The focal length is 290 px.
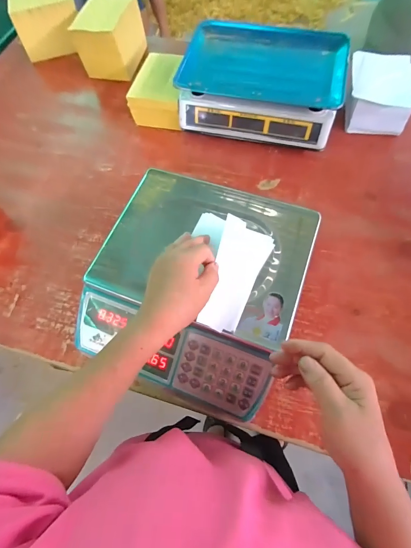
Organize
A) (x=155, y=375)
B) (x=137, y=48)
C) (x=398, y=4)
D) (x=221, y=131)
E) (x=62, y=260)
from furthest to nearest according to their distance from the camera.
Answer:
1. (x=398, y=4)
2. (x=137, y=48)
3. (x=221, y=131)
4. (x=62, y=260)
5. (x=155, y=375)

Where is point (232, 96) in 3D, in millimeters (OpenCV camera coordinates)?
(54, -360, 582)

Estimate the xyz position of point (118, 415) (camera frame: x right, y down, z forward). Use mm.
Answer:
(-164, 266, 538)

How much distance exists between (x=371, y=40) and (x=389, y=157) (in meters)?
1.811

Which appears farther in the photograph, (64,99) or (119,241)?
(64,99)

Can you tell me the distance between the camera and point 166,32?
6.899ft

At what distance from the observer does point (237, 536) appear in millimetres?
185

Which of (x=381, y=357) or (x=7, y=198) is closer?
(x=381, y=357)

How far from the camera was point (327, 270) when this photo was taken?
49.9cm

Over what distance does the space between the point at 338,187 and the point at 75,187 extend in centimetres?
54.6

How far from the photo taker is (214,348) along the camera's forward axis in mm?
390

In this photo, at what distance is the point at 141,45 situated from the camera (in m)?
0.754

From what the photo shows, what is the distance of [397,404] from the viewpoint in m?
0.414

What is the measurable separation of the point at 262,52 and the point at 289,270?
517 mm

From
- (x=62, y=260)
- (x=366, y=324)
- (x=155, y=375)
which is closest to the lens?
(x=155, y=375)

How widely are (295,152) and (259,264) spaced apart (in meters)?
0.356

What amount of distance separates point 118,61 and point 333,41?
49.2 centimetres

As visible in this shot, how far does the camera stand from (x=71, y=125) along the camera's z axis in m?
0.727

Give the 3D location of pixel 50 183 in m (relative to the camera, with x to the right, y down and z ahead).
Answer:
(-0.339, -0.198, 0.627)

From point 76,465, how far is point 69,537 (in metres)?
0.117

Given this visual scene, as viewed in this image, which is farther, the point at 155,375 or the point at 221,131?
the point at 221,131

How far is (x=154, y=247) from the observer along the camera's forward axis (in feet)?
1.442

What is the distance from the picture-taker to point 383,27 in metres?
1.689
